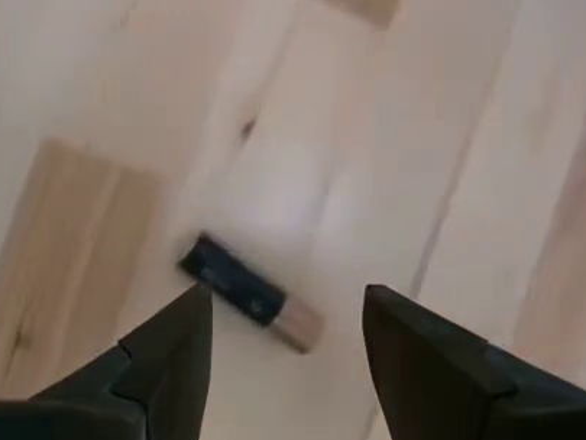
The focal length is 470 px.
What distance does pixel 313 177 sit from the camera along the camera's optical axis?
158 millimetres

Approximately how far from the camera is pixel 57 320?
133 millimetres

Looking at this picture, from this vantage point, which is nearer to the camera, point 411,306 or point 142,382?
point 142,382

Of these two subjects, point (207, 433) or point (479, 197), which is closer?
point (207, 433)

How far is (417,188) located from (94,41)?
4.58 inches

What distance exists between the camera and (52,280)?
0.436ft

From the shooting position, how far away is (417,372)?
0.08 meters

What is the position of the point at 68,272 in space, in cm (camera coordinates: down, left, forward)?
(1.6, 6.7, 13.4)

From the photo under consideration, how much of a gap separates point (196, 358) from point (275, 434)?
0.09 metres

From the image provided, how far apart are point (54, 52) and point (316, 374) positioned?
0.13 m

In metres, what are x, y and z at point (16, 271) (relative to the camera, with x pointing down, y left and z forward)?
(0.015, 0.081, 0.130)

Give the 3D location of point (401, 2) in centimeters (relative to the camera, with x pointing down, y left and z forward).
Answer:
(-7.5, -3.7, 16.8)

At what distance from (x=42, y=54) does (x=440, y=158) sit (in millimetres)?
135

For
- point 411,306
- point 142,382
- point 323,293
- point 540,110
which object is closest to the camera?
point 142,382

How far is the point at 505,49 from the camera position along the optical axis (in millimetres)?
181

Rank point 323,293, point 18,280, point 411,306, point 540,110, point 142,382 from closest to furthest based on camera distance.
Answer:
point 142,382 < point 411,306 < point 18,280 < point 323,293 < point 540,110

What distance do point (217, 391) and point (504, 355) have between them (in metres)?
0.10

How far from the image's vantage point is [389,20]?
167mm

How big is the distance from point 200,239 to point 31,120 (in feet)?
0.20

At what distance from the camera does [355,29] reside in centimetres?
16.3

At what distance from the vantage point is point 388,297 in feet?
0.32

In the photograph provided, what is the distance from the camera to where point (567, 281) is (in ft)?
0.63

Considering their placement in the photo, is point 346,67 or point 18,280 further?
point 346,67
